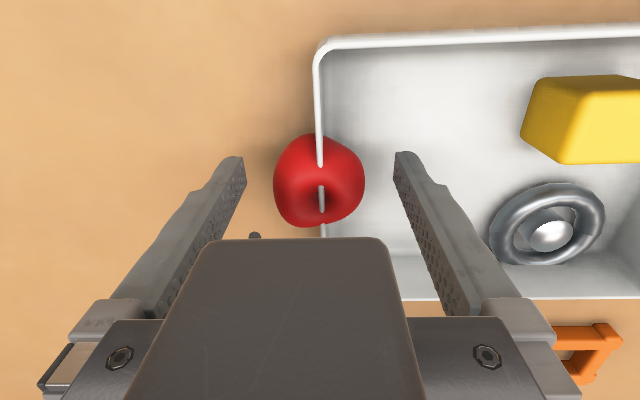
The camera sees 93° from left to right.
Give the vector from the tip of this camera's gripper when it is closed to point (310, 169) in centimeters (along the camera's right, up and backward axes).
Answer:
(-0.4, -0.2, 1.1)

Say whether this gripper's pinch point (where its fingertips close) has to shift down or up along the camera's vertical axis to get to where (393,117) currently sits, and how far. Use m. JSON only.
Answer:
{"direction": "up", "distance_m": 0.034}

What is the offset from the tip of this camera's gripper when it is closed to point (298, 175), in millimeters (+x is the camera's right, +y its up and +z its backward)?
(-10, -5, 10)

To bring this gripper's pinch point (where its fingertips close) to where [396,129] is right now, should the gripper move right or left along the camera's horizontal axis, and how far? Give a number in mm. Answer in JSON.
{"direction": "right", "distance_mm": 49}

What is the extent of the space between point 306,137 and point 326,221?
48 mm

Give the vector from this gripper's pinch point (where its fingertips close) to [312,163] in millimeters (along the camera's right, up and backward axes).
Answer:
(-3, 1, 11)

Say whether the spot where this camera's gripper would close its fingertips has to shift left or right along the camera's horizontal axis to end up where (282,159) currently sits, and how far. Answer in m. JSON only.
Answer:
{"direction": "left", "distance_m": 0.020}

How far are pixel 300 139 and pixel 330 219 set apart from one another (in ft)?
0.156

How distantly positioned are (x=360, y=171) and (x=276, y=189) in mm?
48

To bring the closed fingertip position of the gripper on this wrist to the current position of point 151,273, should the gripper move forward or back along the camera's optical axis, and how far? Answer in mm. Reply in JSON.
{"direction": "back", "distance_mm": 78}

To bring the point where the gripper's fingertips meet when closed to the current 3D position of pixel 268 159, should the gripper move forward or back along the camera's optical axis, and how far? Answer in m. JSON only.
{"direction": "forward", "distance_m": 0.042}

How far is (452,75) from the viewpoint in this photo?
17.7 cm

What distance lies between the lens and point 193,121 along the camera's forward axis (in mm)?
197

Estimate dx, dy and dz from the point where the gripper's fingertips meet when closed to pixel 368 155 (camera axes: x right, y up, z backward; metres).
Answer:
(0.033, 0.012, -0.036)

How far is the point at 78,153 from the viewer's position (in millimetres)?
211

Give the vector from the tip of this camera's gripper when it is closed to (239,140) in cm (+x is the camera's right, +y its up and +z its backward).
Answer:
(-5.3, 2.2, -3.6)

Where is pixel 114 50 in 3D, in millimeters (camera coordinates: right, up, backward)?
(-118, 86, -176)

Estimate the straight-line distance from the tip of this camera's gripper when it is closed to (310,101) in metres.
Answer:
0.049

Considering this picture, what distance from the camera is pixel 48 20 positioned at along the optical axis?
0.169 m

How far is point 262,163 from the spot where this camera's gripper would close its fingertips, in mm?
60
